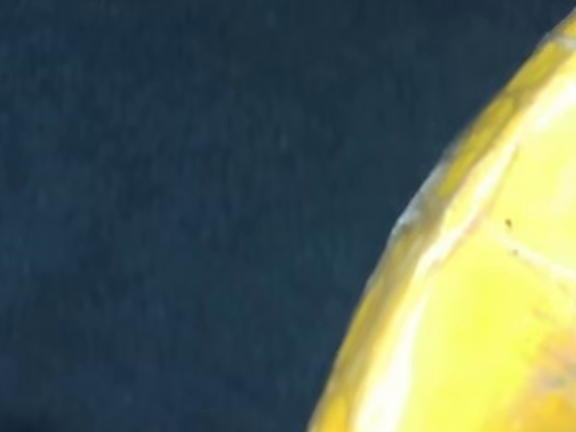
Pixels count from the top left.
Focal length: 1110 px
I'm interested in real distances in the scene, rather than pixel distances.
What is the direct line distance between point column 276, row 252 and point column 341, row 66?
29mm

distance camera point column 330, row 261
160mm

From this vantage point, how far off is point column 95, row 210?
156mm

